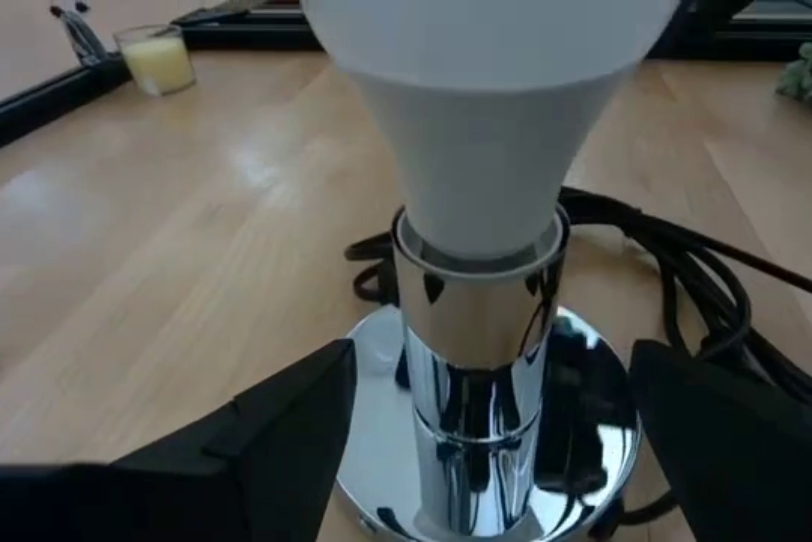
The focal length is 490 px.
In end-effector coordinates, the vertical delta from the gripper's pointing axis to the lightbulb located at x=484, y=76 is 0.06 metres up.
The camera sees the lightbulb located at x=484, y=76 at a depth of 0.06 metres.
